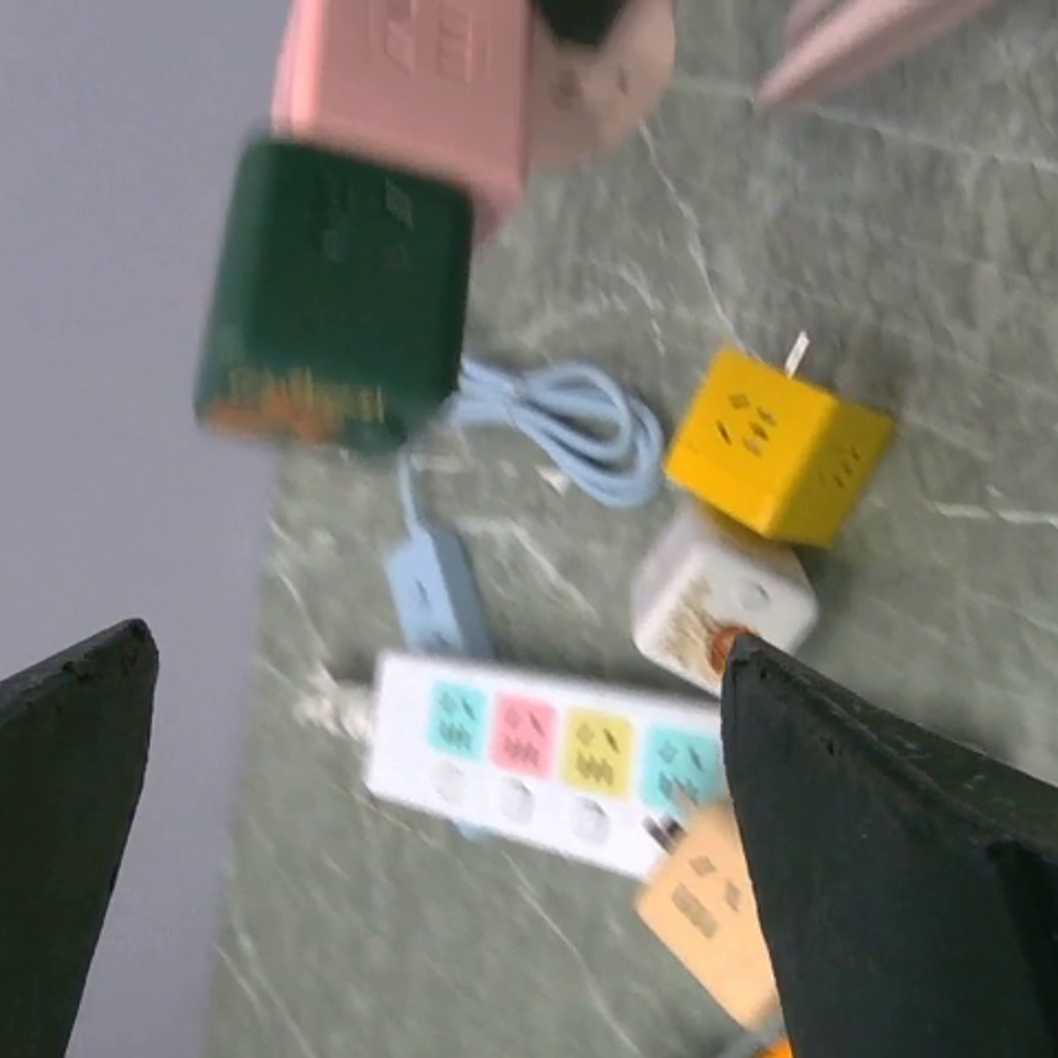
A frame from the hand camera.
Put a dot at the midpoint of the yellow cube at x=776, y=448 and the long white power strip at x=549, y=750: is the yellow cube at x=776, y=448 to the dot's left or right?
(A) right (B) left
=> A
Would sliding the long white power strip at x=549, y=750 leftward in the image start closing the horizontal gap to the yellow cube at x=776, y=448?
(A) yes (B) no
=> B
